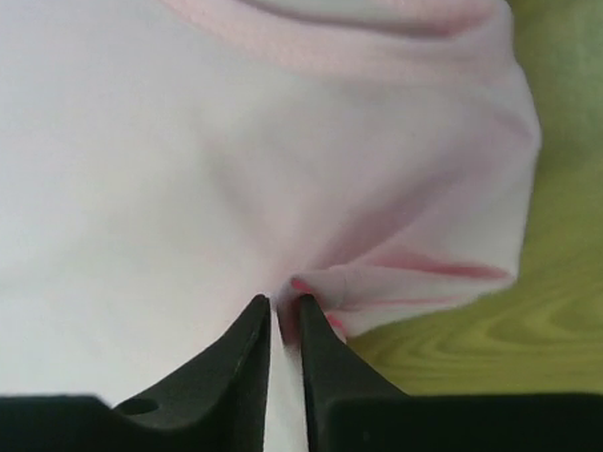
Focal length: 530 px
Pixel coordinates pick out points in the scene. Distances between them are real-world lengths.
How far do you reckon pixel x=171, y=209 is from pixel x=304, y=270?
About 2.2 in, straight-line.
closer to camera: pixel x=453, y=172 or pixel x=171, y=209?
Pixel x=453, y=172, by the look of it.
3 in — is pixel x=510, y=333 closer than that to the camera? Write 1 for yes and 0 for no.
0
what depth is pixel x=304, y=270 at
7.4 in or so.
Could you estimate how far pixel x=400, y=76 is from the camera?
Pixel x=400, y=76 sits about 5.6 in away.
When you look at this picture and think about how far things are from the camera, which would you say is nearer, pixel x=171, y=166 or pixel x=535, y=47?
The closer one is pixel x=535, y=47.
